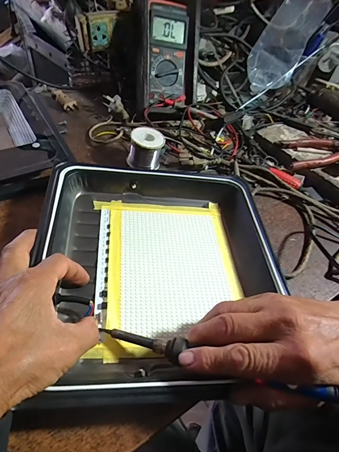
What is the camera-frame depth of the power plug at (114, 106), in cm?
51.8
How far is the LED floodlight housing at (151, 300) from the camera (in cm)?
30.7
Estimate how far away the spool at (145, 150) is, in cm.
42.5
